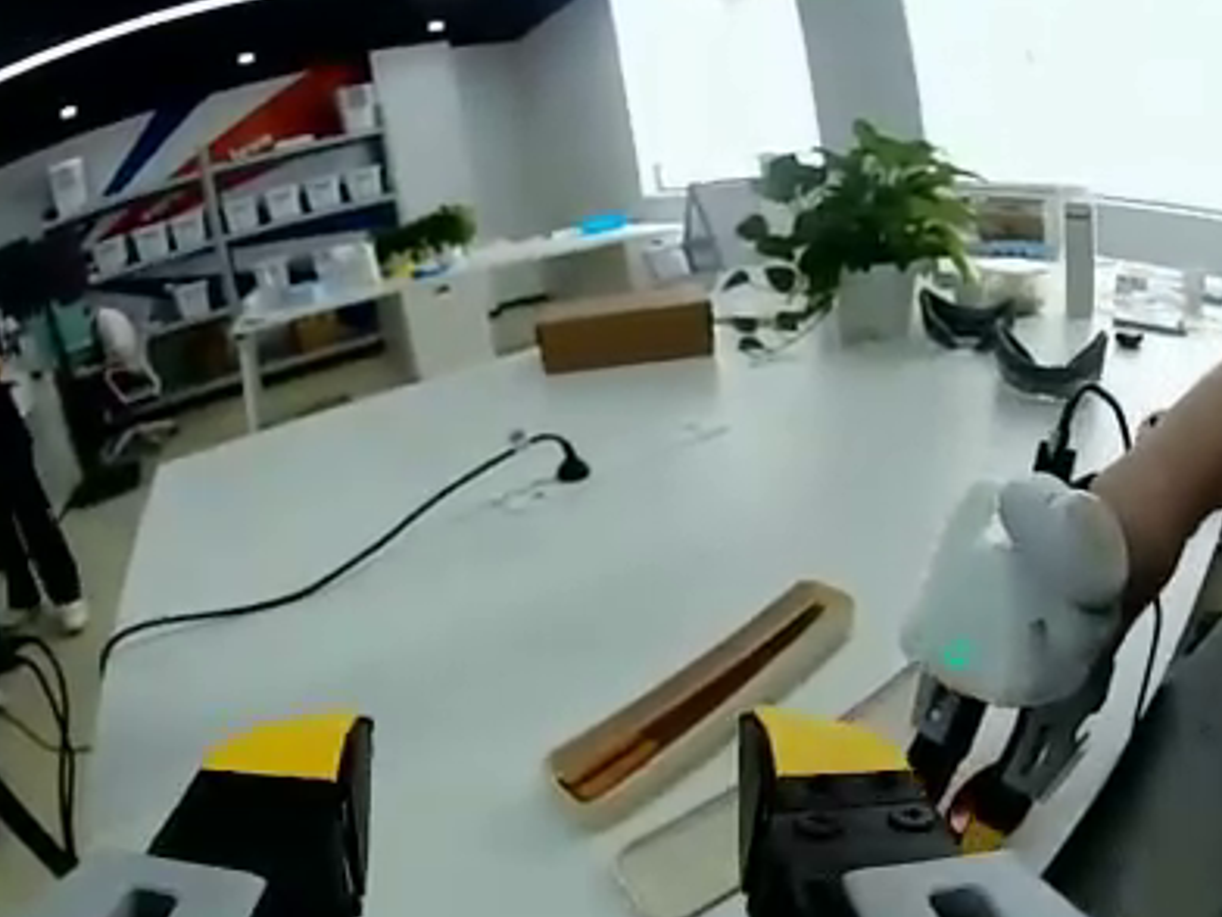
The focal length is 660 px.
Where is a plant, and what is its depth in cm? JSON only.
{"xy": [874, 204], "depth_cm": 100.4}
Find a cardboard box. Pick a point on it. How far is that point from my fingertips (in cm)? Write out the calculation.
Where the fingertips would meet: pixel (571, 673), depth: about 12.4 cm
Cardboard box: pixel (653, 322), depth: about 110.2 cm
Forward = object depth - fingertip depth = 110.2 - 12.4 = 97.8 cm
Right of the fingertips: about 11.9 cm
Down from the fingertips: about -21.2 cm
Total distance = sqrt(forward^2 + right^2 + down^2) = sqrt(97.8^2 + 11.9^2 + (-21.2)^2) = 100.8 cm
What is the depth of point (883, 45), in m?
2.606
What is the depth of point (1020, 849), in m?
0.224
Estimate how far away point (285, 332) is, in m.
5.117
